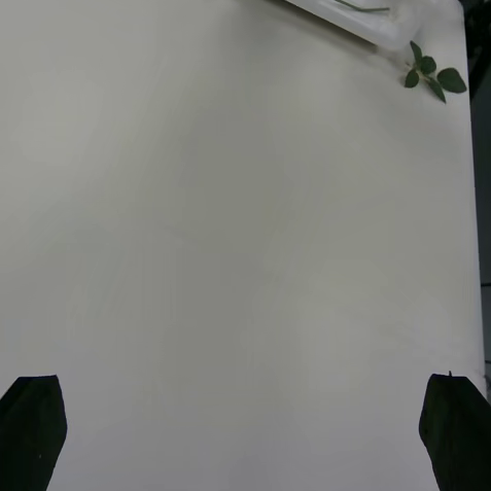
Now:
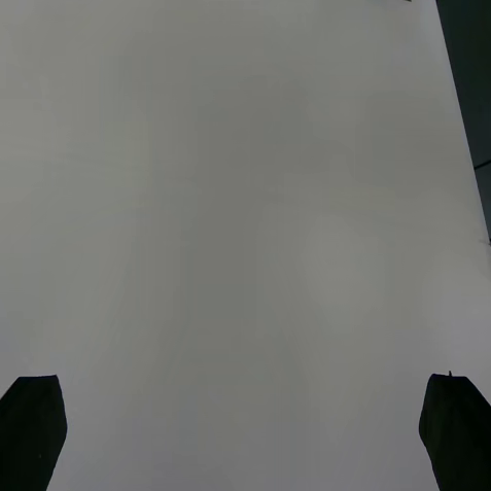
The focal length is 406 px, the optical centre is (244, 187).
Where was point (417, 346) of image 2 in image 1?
[386, 480]
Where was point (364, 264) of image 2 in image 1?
[347, 369]
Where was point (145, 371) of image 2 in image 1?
[83, 441]
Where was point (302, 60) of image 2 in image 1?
[327, 138]
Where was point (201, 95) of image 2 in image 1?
[219, 150]
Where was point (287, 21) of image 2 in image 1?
[322, 96]
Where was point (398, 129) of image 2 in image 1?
[411, 229]
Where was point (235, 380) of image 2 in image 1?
[178, 475]
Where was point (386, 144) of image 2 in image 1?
[395, 243]
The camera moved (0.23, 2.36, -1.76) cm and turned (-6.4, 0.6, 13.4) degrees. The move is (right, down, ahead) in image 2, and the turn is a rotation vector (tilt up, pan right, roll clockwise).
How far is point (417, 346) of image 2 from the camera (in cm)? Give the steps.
Match in image 1: (386, 480)
Lens distortion: too large to triangulate
Depth: about 37.8 cm
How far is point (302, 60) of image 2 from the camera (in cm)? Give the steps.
Match in image 1: (327, 138)
Lens distortion: small
Without the rotation = (327, 138) rotated by (6.4, -0.6, -13.4) degrees = (305, 74)
Parallax in y = 74 - 60 = 14 px
Pixels from centre = 74 - 187 = -113 px
Depth = (focal length * move down - pixels from centre * move ahead) / parallax = (406 * 2.36 - (-113) * (-1.76)) / 14 = (958.16 - 198.88) / 14 = 759.28 / 14 = 54.2 cm
